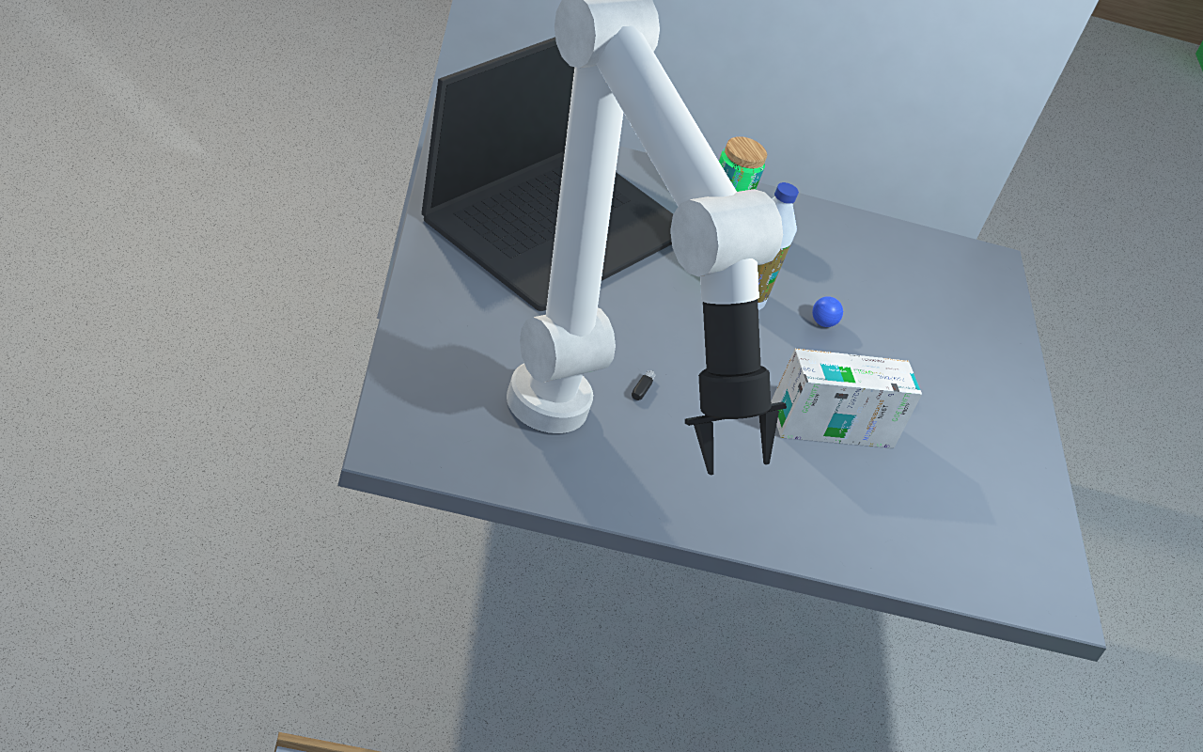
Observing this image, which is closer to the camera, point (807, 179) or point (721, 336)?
point (721, 336)

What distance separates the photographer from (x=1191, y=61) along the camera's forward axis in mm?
4985

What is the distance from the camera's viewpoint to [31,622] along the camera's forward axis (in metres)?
2.494

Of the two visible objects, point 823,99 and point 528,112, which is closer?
point 528,112

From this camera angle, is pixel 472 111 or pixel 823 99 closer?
pixel 472 111

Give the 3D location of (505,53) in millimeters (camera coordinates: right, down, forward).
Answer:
(-157, -526, 2820)

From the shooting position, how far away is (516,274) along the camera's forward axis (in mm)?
2331

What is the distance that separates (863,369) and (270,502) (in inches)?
41.56

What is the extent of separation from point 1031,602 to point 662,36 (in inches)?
44.67

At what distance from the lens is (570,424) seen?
2.129 m

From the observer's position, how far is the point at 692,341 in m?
2.345

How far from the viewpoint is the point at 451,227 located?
2371 millimetres

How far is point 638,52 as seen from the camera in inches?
73.51

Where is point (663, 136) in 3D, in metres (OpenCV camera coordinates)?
(0.066, -0.252, 1.826)

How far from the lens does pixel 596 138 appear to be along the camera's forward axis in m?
1.945

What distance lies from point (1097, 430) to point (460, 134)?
5.725 feet

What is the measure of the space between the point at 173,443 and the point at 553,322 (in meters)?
1.014
